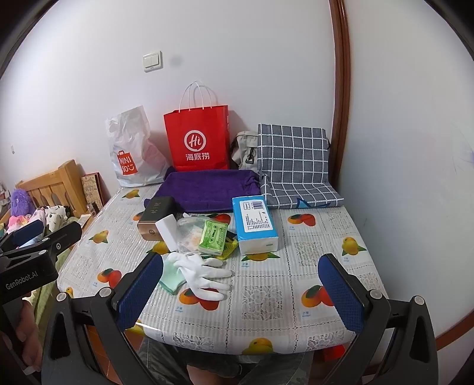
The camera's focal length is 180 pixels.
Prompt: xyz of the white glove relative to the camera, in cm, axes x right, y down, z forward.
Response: (-9.8, 12.7, 34.0)

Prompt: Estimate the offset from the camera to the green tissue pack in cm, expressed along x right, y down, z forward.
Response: (-5.9, 7.9, 38.4)

